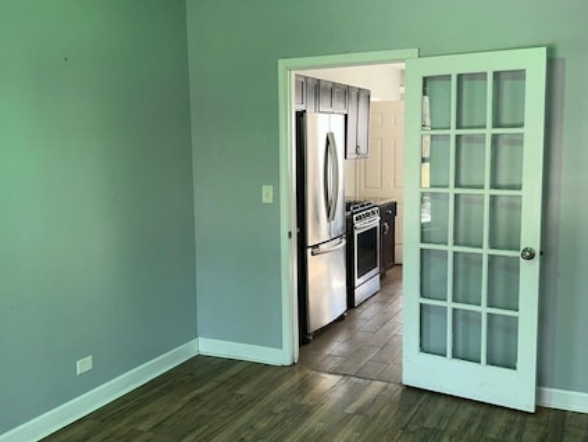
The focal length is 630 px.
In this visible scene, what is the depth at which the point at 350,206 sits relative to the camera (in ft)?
20.2

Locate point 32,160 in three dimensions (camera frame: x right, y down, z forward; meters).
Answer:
(-1.36, -0.31, 3.22)

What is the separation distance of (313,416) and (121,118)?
212 centimetres

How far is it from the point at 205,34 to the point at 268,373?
2.41m

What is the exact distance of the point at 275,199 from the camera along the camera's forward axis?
4.36 meters

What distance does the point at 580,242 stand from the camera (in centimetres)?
359

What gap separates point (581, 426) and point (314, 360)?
1.80 metres

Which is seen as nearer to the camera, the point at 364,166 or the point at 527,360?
the point at 527,360

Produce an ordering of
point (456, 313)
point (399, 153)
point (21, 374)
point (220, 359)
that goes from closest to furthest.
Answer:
point (21, 374) < point (456, 313) < point (220, 359) < point (399, 153)

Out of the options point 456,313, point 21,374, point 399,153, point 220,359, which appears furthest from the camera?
point 399,153

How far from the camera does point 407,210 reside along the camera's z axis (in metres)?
3.93

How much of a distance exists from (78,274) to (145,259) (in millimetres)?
601

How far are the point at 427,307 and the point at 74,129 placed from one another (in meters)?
2.39

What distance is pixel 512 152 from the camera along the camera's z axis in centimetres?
366

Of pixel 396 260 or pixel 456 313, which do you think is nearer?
pixel 456 313

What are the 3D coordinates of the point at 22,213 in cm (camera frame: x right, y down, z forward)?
(-139, -4, 318)

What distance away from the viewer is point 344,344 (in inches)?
196

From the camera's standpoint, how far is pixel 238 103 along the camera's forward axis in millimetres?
4395

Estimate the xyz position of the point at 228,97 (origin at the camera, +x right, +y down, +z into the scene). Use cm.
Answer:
(-46, -87, 442)

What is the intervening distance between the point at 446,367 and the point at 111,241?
7.21 ft

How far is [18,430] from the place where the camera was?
3.23 metres

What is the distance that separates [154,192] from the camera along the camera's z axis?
4.17 m

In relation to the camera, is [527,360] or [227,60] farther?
[227,60]
